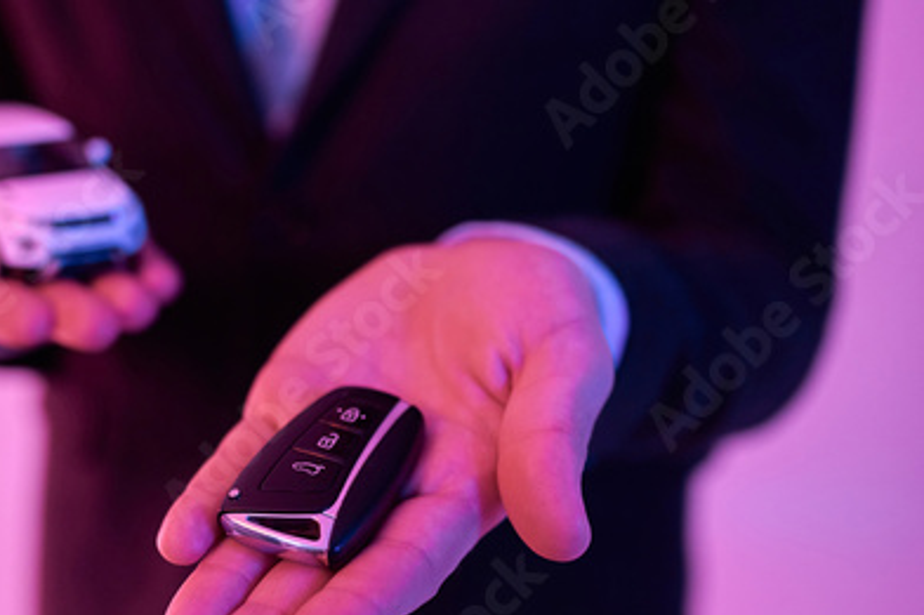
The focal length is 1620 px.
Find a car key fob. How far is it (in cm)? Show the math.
Position in the image: (326, 477)
Endpoints: (246, 543), (413, 406)
Apparent size = sqrt((413 - 246)**2 + (543 - 406)**2) = 216 px
Real size ~ 6.5 cm
Distance = focal length * real size / apparent size = 1620 * 6.5 / 216 = 48.8 cm
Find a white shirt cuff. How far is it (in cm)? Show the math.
Position in the image: (576, 255)
Endpoints: (458, 225), (628, 314)
Apparent size = sqrt((628 - 458)**2 + (314 - 225)**2) = 192 px
Real size ~ 6.2 cm
Distance = focal length * real size / apparent size = 1620 * 6.2 / 192 = 52.3 cm
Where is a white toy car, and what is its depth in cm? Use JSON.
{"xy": [20, 192], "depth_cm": 65.1}
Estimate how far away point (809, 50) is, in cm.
55.6
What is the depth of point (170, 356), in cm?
63.5
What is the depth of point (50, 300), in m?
0.609
